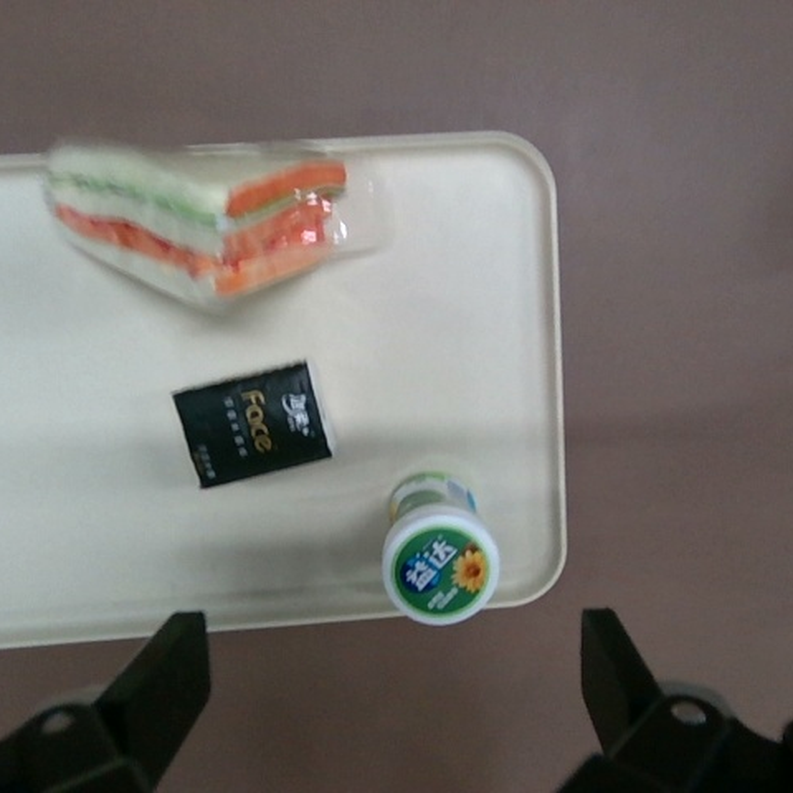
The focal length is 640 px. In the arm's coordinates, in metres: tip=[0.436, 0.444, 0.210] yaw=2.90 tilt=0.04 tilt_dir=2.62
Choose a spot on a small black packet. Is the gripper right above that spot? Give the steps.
Small black packet: pixel (251, 423)
Spot straight below the gripper: (410, 438)
Gap right in the image ~ -0.081 m
Gap up in the image ~ 0.016 m
Image right, in the arm's axes = (cos(yaw), sin(yaw)) = (cos(2.90), sin(2.90)) = (-0.971, 0.239)
Image up, in the arm's axes = (-sin(yaw), cos(yaw)) = (-0.239, -0.971)
Move = gap right * image right + gap up * image up = -0.081 * (-0.971, 0.239) + 0.016 * (-0.239, -0.971) = (0.075, -0.035) m
New position = tip + move = (0.436, 0.444) + (0.075, -0.035) = (0.511, 0.409) m
Distance to move = sqrt(0.075**2 + (-0.035)**2) = 0.083 m
Lined up (within 0.02 m)? 0.083 >= 0.02, so no
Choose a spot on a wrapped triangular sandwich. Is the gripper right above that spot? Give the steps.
Wrapped triangular sandwich: pixel (208, 210)
Spot straight below the gripper: (410, 438)
Gap right in the image ~ -0.073 m
Gap up in the image ~ 0.114 m
Image right, in the arm's axes = (cos(yaw), sin(yaw)) = (cos(2.90), sin(2.90)) = (-0.971, 0.239)
Image up, in the arm's axes = (-sin(yaw), cos(yaw)) = (-0.239, -0.971)
Move = gap right * image right + gap up * image up = -0.073 * (-0.971, 0.239) + 0.114 * (-0.239, -0.971) = (0.044, -0.128) m
New position = tip + move = (0.436, 0.444) + (0.044, -0.128) = (0.480, 0.316) m
Distance to move = sqrt(0.044**2 + (-0.128)**2) = 0.135 m
Lined up (within 0.02 m)? 0.135 >= 0.02, so no
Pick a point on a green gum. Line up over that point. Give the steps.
Green gum: pixel (440, 560)
Spot straight below the gripper: (410, 438)
Gap right in the image ~ 0.014 m
Gap up in the image ~ -0.041 m
Image right, in the arm's axes = (cos(yaw), sin(yaw)) = (cos(2.90), sin(2.90)) = (-0.971, 0.239)
Image up, in the arm's axes = (-sin(yaw), cos(yaw)) = (-0.239, -0.971)
Move = gap right * image right + gap up * image up = 0.014 * (-0.971, 0.239) + (-0.041) * (-0.239, -0.971) = (-0.004, 0.043) m
New position = tip + move = (0.436, 0.444) + (-0.004, 0.043) = (0.432, 0.487) m
Distance to move = sqrt((-0.004)**2 + 0.043**2) = 0.043 m
Already lined up (within 0.02 m)? 0.043 >= 0.02, so no
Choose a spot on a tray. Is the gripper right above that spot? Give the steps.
Tray: pixel (4, 546)
Spot straight below the gripper: (410, 438)
Gap right in the image ~ -0.234 m
Gap up in the image ~ -0.056 m
Image right, in the arm's axes = (cos(yaw), sin(yaw)) = (cos(2.90), sin(2.90)) = (-0.971, 0.239)
Image up, in the arm's axes = (-sin(yaw), cos(yaw)) = (-0.239, -0.971)
Move = gap right * image right + gap up * image up = -0.234 * (-0.971, 0.239) + (-0.056) * (-0.239, -0.971) = (0.241, -0.002) m
New position = tip + move = (0.436, 0.444) + (0.241, -0.002) = (0.677, 0.442) m
Distance to move = sqrt(0.241**2 + (-0.002)**2) = 0.241 m
Lined up (within 0.02 m)? 0.241 >= 0.02, so no
